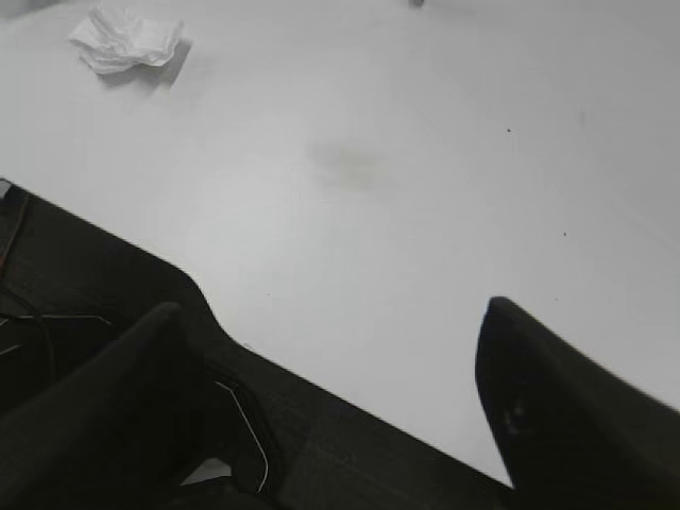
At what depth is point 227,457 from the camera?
84.3cm

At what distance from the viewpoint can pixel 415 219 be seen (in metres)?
0.337

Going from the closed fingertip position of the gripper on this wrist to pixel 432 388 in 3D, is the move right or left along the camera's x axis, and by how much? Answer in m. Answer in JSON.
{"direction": "right", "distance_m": 0.054}

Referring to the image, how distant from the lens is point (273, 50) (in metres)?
0.367

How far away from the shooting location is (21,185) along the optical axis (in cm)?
33.3

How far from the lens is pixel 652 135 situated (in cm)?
36.0

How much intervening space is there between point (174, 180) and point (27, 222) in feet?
2.964

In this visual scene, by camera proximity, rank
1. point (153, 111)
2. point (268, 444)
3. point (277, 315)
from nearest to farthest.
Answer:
point (277, 315) → point (153, 111) → point (268, 444)

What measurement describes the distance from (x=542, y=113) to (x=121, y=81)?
0.288 metres

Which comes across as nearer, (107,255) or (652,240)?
(652,240)

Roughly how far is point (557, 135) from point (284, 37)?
0.201 m

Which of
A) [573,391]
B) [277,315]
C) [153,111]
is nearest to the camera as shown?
[573,391]

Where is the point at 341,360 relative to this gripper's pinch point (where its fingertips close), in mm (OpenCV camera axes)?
(1, 49, 188)

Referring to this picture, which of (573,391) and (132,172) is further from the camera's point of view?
(132,172)

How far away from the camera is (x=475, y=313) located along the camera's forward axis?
12.66 inches

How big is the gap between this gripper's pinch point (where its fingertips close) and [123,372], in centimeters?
4.9

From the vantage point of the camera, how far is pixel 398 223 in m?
0.336

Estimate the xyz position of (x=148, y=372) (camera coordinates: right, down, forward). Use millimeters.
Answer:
(-36, 25, 97)

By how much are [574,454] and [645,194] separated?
32.1 cm

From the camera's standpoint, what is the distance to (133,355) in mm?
93

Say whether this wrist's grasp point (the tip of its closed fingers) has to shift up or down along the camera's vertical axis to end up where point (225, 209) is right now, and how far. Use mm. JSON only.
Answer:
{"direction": "up", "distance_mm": 42}

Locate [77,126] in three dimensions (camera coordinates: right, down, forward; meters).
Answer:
(-0.174, -0.071, 0.345)

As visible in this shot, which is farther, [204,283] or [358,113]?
[358,113]

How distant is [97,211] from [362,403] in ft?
0.662

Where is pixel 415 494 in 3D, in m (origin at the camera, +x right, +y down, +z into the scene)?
(0.136, 0.477, 0.968)

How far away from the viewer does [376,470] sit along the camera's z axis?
3.184 feet

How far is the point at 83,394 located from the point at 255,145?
11.00 inches
